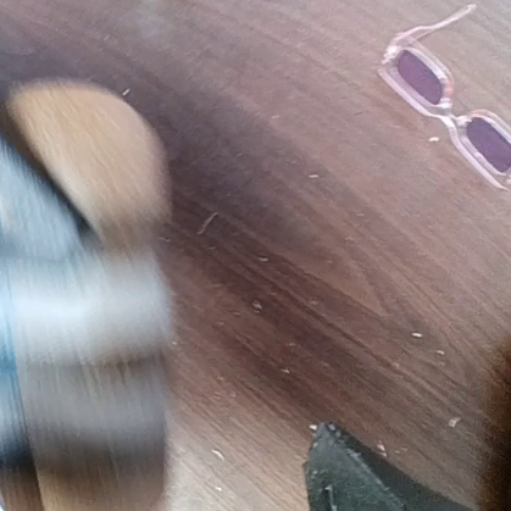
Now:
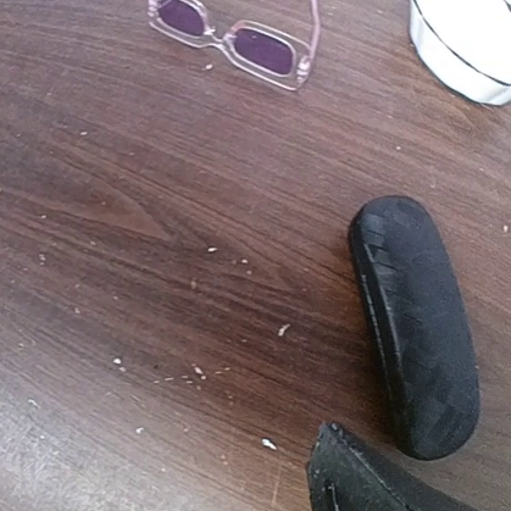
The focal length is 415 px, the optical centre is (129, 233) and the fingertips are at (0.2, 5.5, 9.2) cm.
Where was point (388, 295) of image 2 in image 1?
out of view
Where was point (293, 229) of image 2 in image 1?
[482, 330]
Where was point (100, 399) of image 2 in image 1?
[288, 461]
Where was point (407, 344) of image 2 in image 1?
out of view
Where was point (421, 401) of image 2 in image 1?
out of view
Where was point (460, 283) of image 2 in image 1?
out of view
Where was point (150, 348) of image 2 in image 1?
[347, 419]
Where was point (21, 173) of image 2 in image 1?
[241, 202]
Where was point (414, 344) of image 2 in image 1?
out of view
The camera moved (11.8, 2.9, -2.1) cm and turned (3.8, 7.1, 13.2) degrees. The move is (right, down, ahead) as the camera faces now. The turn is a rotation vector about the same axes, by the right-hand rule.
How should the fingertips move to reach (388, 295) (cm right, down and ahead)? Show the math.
Match in image 1: out of view, so can't triangulate
Estimated depth ≈ 19.2 cm
Right of the camera ≈ 14.0 cm
Down from the camera ≈ 3.4 cm
Offset = (right, down, depth) - fingertips = (14.0, 3.4, 19.2) - (0.2, 5.5, 9.2) = (13.8, -2.1, 10.0) cm
Between the fingers? no
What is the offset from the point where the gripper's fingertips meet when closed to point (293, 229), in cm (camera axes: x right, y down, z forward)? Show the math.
Match in image 1: (482, 330)
Lens distortion: too large to triangulate
Estimated depth ≈ 25.1 cm
Right of the camera ≈ 10.5 cm
Down from the camera ≈ -0.2 cm
Offset = (right, down, depth) - fingertips = (10.5, -0.2, 25.1) - (0.2, 5.5, 9.2) = (10.3, -5.7, 15.9) cm
Between the fingers? no
